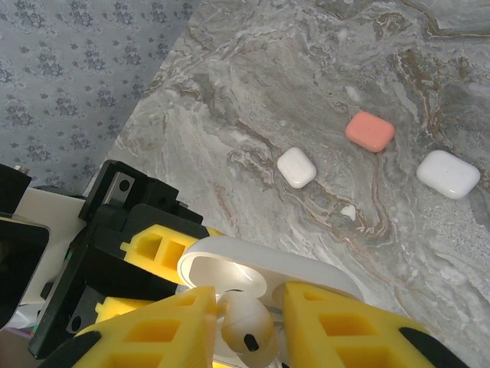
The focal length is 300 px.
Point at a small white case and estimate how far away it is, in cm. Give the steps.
Pixel: (295, 167)
Edges: (284, 153), (308, 182)
Size in pixels = sqrt((308 - 284)^2 + (182 - 153)^2) = 38 px
Physical size ≈ 5.7 cm
Depth = focal length * physical size / size in pixels = 300 * 5.7 / 38 = 45.0 cm
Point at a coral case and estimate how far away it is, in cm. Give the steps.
Pixel: (370, 130)
Edges: (349, 122), (389, 141)
Size in pixels = sqrt((389 - 349)^2 + (141 - 122)^2) = 44 px
Physical size ≈ 5.9 cm
Depth = focal length * physical size / size in pixels = 300 * 5.9 / 44 = 40.2 cm
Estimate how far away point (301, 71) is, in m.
0.50
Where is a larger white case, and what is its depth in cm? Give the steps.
Pixel: (447, 173)
Edges: (438, 192), (457, 158)
Size in pixels = sqrt((457 - 438)^2 + (192 - 158)^2) = 39 px
Physical size ≈ 4.4 cm
Depth = focal length * physical size / size in pixels = 300 * 4.4 / 39 = 33.8 cm
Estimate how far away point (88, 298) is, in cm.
13.4
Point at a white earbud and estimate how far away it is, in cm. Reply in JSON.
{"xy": [246, 325], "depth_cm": 8.6}
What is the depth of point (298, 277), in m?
0.09
